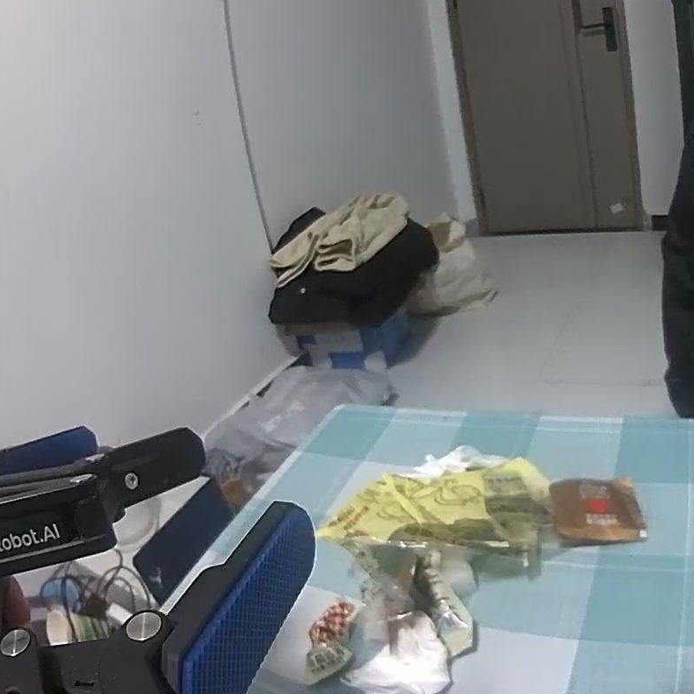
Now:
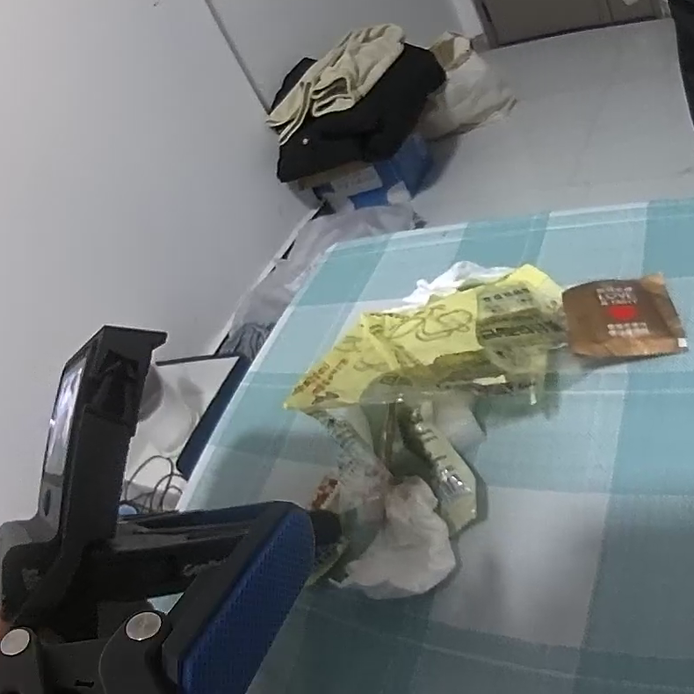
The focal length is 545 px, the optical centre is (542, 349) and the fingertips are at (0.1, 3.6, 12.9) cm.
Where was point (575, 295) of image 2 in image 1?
[560, 488]
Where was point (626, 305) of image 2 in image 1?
[601, 500]
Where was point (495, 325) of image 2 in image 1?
[498, 502]
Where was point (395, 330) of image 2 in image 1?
[415, 492]
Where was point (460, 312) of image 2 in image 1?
[470, 487]
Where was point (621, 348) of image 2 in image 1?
[595, 533]
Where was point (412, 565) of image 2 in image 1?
[413, 677]
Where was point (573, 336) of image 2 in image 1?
[557, 520]
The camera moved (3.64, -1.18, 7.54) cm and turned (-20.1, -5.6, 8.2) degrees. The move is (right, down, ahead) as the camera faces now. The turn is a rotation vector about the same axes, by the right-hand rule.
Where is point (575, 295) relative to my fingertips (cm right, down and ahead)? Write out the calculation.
Match in image 1: (560, 488)
Lens distortion: small
Corrected for the turn = (560, 488) rotated by (20.1, 5.6, -8.2) degrees = (619, 287)
Parallax in x = 619 - 575 = 44 px
Pixels from centre = 619 - 542 = 77 px
Depth = (focal length * move right - pixels from centre * move ahead) / parallax = (545 * 3.64 - 77 * 7.54) / 44 = (1983.8 - 580.58) / 44 = 1403.22 / 44 = 31.9 cm
Right of the camera = (x - centre x) * depth / focal length = (575 - 542) * 31.9 / 545 = 1.9 cm
Down from the camera = (y - centre y) * depth / focal length = (295 - 349) * 31.9 / 545 = -3.2 cm
From the fingertips = (right, down, depth) - fingertips = (1.9, -3.2, 31.9) - (0.1, 3.6, 12.9) = (1.8, -6.8, 19.0) cm
Between the fingers? no
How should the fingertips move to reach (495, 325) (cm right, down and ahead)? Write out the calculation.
Match in image 1: (498, 502)
Lens distortion: small
Corrected for the turn = (498, 502) rotated by (20.1, 5.6, -8.2) degrees = (560, 308)
Parallax in x = 560 - 495 = 65 px
Pixels from centre = 560 - 542 = 18 px
Depth = (focal length * move right - pixels from centre * move ahead) / parallax = (545 * 3.64 - 18 * 7.54) / 65 = (1983.8 - 135.72) / 65 = 1848.08 / 65 = 28.4 cm
Right of the camera = (x - centre x) * depth / focal length = (495 - 542) * 28.4 / 545 = -2.4 cm
Down from the camera = (y - centre y) * depth / focal length = (325 - 349) * 28.4 / 545 = -1.3 cm
From the fingertips = (right, down, depth) - fingertips = (-2.4, -1.3, 28.4) - (0.1, 3.6, 12.9) = (-2.5, -4.9, 15.5) cm
Between the fingers? no
